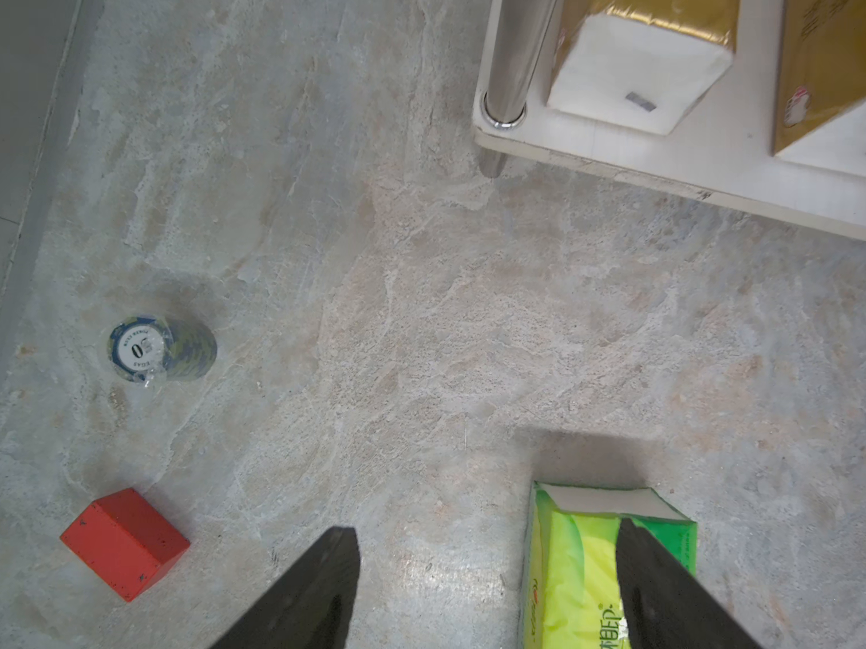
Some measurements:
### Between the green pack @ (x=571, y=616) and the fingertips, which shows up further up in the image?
the fingertips

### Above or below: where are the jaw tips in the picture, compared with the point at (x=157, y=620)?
above

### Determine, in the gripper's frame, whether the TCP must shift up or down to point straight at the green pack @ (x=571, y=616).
down

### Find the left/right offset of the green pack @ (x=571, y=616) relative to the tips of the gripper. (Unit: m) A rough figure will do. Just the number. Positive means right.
0.05

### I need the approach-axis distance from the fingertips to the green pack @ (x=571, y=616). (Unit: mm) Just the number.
66

